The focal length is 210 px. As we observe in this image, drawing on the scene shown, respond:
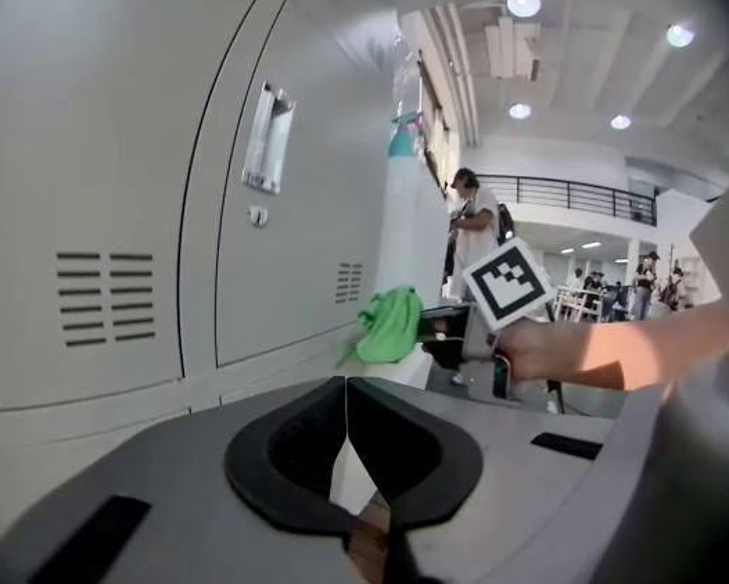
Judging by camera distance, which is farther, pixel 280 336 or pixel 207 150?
pixel 280 336

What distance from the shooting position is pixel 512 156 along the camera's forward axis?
4573 millimetres

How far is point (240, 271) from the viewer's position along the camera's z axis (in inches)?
6.61

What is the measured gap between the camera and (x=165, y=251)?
0.356ft

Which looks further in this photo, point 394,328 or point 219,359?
point 394,328

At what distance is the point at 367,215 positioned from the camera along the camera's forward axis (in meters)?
0.348

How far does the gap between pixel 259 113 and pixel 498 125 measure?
7.226 m

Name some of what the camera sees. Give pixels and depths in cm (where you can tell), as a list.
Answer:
- green cloth (387,325): 24.9 cm
- lockers (100,197)

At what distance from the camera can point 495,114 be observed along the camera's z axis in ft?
13.290

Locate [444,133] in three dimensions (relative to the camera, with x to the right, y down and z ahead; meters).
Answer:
(2.030, -3.769, 4.199)

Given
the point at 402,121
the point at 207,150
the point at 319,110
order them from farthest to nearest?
1. the point at 402,121
2. the point at 319,110
3. the point at 207,150

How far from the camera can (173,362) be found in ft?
0.410

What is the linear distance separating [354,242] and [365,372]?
0.937 ft

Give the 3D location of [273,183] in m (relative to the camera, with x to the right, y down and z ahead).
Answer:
(-0.087, -0.106, 0.177)

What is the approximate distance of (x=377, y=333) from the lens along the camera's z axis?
0.250 meters

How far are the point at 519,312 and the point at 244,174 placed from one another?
272mm

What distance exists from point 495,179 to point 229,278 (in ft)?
22.490

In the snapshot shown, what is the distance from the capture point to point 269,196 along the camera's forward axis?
6.94 inches
